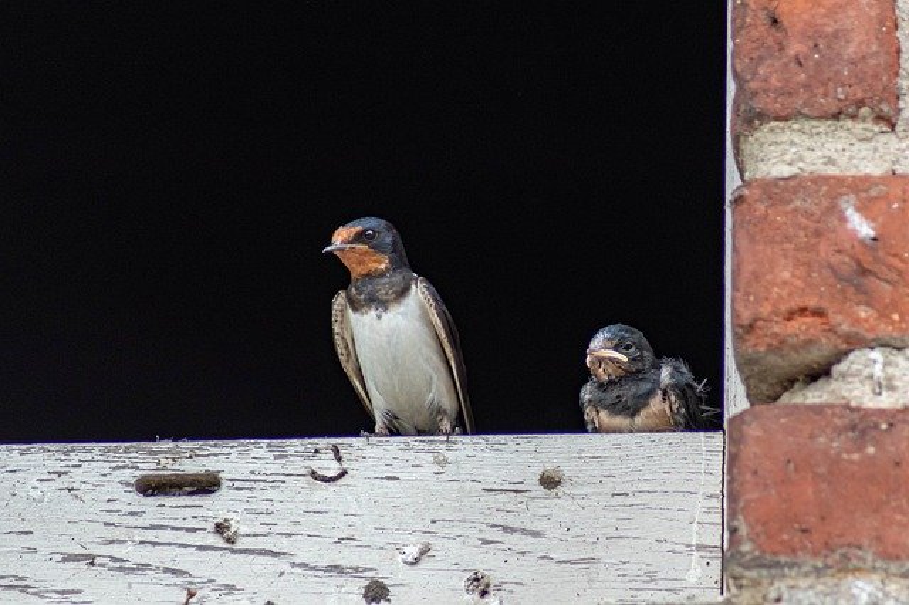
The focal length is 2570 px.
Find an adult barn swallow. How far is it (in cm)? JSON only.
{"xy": [396, 337], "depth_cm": 109.5}
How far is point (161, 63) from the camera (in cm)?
108.7
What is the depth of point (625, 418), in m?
1.02
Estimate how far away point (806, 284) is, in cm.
59.0
